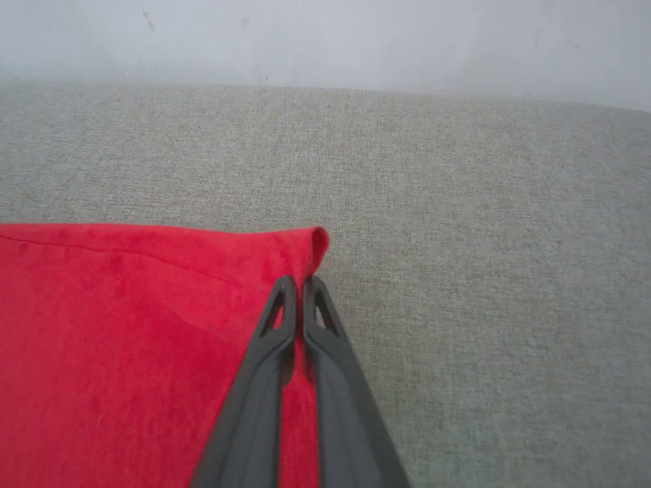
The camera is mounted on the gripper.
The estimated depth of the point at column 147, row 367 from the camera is 14 centimeters.
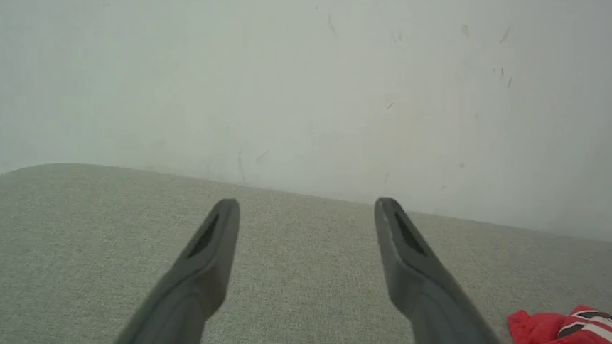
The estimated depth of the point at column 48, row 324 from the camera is 25 centimeters.
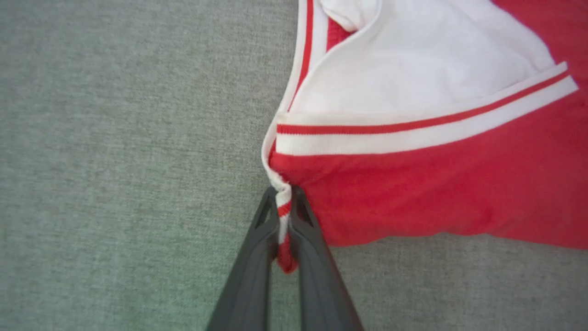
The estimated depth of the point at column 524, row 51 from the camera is 12 centimeters.
